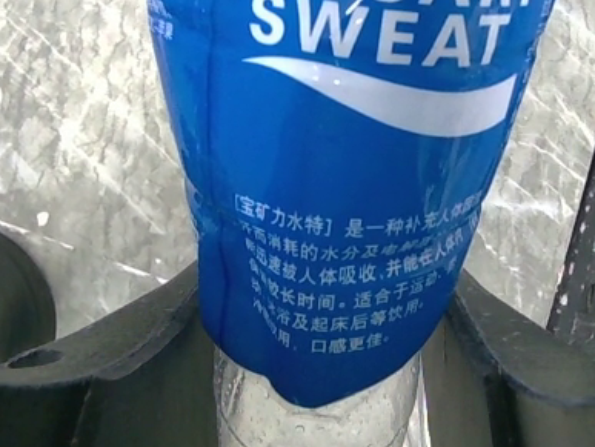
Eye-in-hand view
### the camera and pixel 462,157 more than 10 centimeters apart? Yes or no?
No

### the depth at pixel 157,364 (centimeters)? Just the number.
8.1

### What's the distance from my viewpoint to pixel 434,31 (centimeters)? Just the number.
6.5

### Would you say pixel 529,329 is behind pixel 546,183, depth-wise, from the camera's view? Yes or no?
No

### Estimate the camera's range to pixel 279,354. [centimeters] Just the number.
8.7

